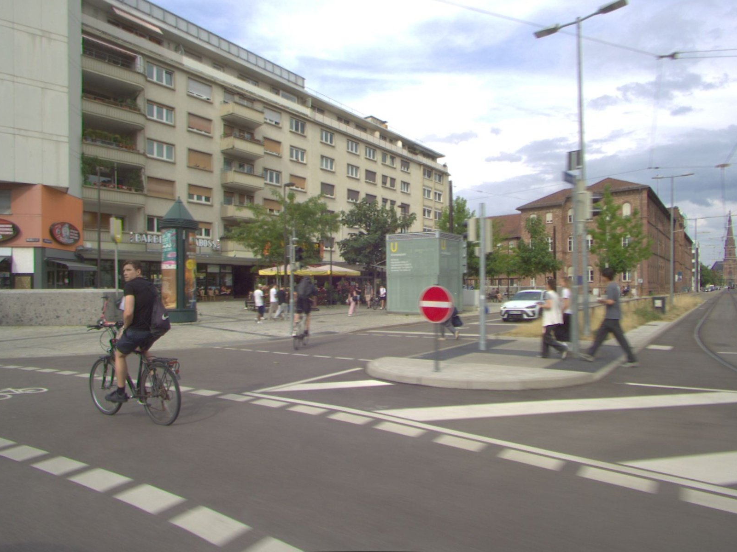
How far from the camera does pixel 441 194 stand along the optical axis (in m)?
68.2

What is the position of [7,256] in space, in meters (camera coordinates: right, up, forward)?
(-19.74, 1.03, 24.53)

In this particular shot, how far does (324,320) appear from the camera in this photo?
23003mm

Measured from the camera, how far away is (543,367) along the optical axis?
861cm

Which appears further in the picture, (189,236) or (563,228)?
(563,228)

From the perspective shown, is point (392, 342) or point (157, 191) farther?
point (157, 191)

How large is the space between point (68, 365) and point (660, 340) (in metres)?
15.3

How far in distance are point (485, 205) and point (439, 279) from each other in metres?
12.6

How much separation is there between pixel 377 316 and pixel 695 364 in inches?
670

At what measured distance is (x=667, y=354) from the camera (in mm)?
10562

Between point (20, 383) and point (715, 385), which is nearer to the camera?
point (715, 385)

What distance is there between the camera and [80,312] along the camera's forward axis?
18624 millimetres

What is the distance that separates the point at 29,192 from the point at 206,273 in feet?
56.3

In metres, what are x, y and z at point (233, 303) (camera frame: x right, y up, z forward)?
(-10.05, -2.01, 33.55)

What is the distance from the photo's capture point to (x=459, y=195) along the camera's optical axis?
109ft

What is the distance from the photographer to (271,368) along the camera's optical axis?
906 cm

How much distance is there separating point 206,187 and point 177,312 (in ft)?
115

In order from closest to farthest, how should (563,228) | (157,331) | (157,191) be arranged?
(157,331)
(157,191)
(563,228)

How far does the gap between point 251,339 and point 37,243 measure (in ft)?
59.7

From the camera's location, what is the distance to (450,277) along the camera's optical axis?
25.0 m

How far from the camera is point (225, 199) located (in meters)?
38.7

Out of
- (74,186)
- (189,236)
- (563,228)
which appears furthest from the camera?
(563,228)

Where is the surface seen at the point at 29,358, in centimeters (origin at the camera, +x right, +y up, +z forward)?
(-836, -196, 1103)
